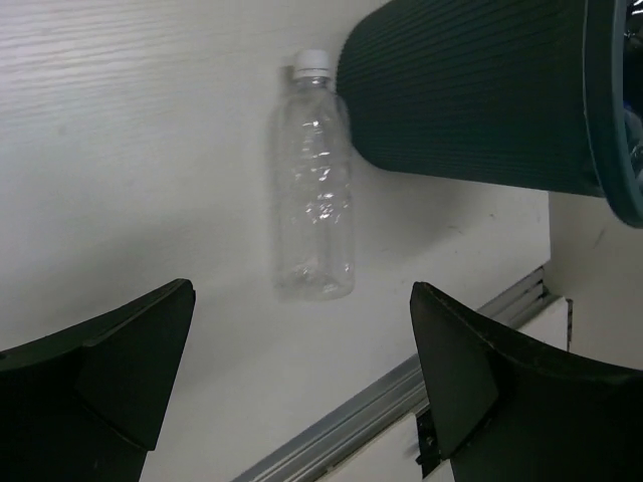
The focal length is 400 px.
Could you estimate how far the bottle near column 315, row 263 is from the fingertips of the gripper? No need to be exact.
251 mm in a straight line.
